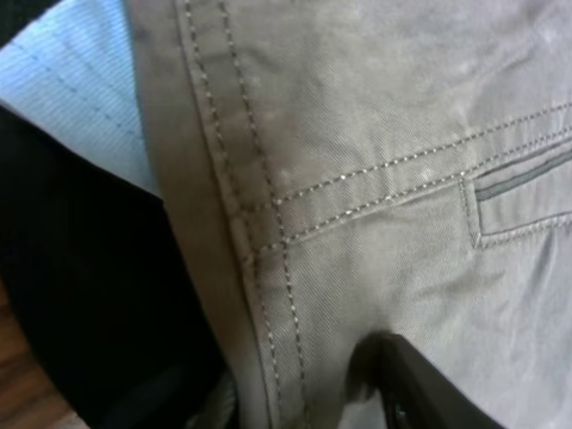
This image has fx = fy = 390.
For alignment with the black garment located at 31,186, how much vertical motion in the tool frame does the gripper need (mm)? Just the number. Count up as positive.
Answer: +41
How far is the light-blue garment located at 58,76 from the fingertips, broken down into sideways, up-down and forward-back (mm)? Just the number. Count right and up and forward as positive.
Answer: [-53, +64, +11]
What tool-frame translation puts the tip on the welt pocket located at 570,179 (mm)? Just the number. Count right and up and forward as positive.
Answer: [+88, +26, +55]
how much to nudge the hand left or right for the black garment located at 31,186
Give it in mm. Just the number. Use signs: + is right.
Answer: -62
